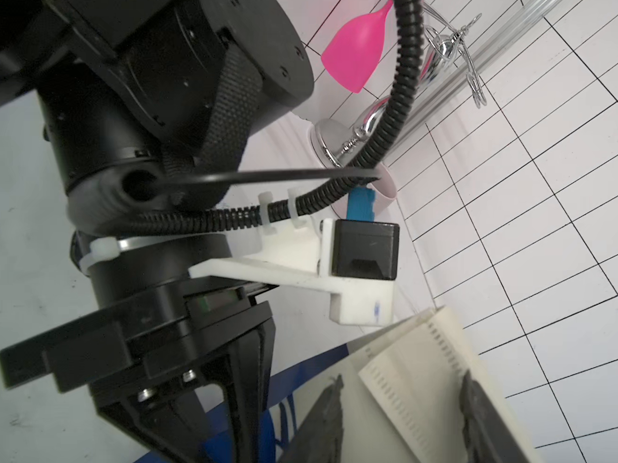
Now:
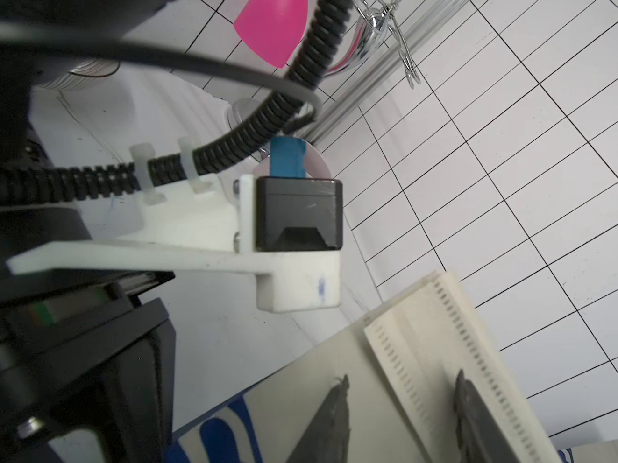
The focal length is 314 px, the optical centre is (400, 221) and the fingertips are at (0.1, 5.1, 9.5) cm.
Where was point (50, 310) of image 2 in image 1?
[207, 302]
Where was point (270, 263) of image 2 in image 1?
[340, 286]
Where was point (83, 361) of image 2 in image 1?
[221, 338]
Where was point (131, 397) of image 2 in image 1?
[244, 369]
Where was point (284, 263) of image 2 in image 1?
[350, 286]
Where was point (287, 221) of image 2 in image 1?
[355, 254]
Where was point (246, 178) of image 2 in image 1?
[328, 221]
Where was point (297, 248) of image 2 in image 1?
[361, 276]
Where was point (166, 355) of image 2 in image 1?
[268, 344]
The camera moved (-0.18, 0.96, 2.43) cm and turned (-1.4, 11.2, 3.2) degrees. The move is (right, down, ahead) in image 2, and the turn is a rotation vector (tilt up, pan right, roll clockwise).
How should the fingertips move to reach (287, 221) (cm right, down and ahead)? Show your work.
Same point in image 1: (355, 254)
Lens distortion: small, but non-square pixels can throw off triangulation
Estimated depth ≈ 11.6 cm
Right of the camera = (x − centre x) × depth / focal length = (287 − 400) × 11.6 / 314 = -4.2 cm
Down from the camera = (y − centre y) × depth / focal length = (221 − 221) × 11.6 / 314 = 0.0 cm
From the fingertips = (right, down, depth) − fingertips = (-4.2, 0.0, 11.6) − (0.1, 5.1, 9.5) = (-4.3, -5.1, 2.1) cm
Between the fingers? no
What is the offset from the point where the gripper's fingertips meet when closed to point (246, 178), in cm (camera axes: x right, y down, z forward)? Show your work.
Same point in image 1: (328, 221)
Lens distortion: small, but non-square pixels can throw off triangulation
Estimated depth ≈ 11.3 cm
Right of the camera ≈ -5.5 cm
Down from the camera ≈ -1.4 cm
From the fingertips = (right, down, depth) − fingertips = (-5.5, -1.4, 11.3) − (0.1, 5.1, 9.5) = (-5.6, -6.5, 1.8) cm
Between the fingers? no
